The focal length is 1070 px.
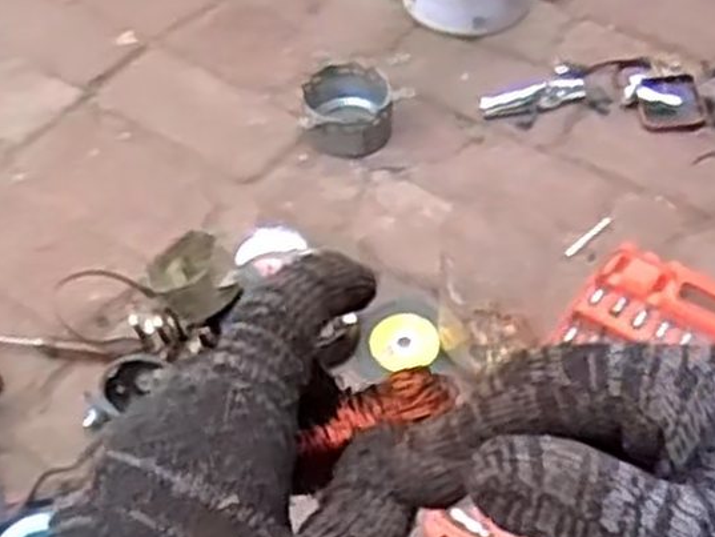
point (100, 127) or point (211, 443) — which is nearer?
point (211, 443)

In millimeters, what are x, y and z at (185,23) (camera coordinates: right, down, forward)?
(-211, -302, 1379)

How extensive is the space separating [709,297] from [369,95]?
1.453ft

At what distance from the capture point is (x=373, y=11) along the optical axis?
136.7 centimetres

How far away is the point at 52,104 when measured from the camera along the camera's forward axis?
1.280 meters

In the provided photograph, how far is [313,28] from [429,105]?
212mm

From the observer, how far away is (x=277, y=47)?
1361 millimetres

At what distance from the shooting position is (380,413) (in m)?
0.318

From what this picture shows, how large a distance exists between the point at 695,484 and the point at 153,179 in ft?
3.292

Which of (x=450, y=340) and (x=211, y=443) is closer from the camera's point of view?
(x=211, y=443)

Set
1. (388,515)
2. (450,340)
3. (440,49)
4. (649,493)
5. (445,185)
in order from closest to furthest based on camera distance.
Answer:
(649,493)
(388,515)
(450,340)
(445,185)
(440,49)

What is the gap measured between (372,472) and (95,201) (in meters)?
0.950

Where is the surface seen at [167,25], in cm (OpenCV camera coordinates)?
(-23.3, -29.8, 137.3)

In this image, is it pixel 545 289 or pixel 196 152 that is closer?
pixel 545 289

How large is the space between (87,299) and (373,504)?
2.765 ft

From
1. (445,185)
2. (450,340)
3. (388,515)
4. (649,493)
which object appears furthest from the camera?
(445,185)

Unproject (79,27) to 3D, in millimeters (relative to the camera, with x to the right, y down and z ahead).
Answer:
(-337, -292, 1362)

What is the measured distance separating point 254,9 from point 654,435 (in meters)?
1.205

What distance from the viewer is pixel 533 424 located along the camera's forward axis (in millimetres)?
274

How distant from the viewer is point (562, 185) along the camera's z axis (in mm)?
1159

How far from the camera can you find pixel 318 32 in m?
1.367

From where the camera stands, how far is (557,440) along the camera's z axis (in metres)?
0.270

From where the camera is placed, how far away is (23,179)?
3.958 ft
